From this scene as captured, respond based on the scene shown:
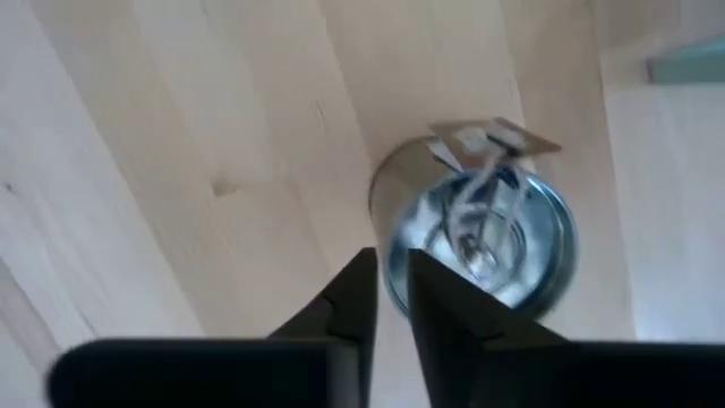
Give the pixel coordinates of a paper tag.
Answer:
(532, 141)

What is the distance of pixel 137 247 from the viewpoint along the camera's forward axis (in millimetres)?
228

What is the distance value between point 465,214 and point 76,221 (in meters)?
0.228

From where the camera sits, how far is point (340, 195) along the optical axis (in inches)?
8.80

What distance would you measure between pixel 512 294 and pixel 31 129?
267 mm

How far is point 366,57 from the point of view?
20.3cm

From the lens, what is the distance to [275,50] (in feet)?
0.657

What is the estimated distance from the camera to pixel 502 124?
0.213 meters

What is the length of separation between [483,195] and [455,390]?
0.083 meters

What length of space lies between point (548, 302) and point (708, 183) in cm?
17.1

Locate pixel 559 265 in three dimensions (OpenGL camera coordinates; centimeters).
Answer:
(7.9, -2.5, -14.6)

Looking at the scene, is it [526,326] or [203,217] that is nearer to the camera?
[526,326]

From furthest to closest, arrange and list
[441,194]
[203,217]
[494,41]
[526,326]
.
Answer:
[203,217] → [494,41] → [441,194] → [526,326]

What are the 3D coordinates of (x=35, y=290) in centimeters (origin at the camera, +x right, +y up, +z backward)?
(-20.8, -5.6, -23.4)

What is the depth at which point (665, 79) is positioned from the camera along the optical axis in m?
0.203

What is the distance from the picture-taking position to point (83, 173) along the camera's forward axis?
215 mm

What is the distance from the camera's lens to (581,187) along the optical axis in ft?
0.745

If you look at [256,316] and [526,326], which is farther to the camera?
[256,316]
